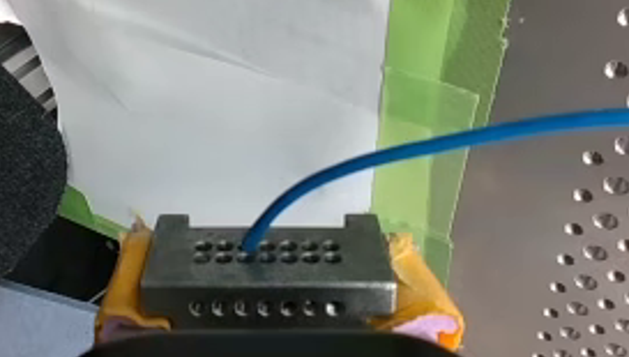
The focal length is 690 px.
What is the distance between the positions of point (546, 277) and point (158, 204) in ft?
0.83

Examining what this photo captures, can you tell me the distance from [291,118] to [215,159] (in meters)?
0.08

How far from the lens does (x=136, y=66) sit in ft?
1.25

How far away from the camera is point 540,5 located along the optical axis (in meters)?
0.23

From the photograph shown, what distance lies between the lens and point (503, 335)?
0.37 m

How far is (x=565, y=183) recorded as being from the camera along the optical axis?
28.0 centimetres

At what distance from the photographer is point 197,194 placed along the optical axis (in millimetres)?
427

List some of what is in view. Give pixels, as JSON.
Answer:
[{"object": "blue cable", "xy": [499, 132]}]

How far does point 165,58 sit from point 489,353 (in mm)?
235

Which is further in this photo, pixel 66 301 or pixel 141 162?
pixel 66 301

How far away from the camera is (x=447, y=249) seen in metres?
0.34

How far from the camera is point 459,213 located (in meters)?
0.32

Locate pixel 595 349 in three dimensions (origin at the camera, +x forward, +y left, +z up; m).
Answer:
(0.340, -0.130, -0.079)

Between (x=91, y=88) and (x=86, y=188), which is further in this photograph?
(x=86, y=188)

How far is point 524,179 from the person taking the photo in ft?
0.94

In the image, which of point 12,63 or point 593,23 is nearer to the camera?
point 593,23

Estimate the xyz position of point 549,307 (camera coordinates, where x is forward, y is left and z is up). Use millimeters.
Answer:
(336, -108, -60)
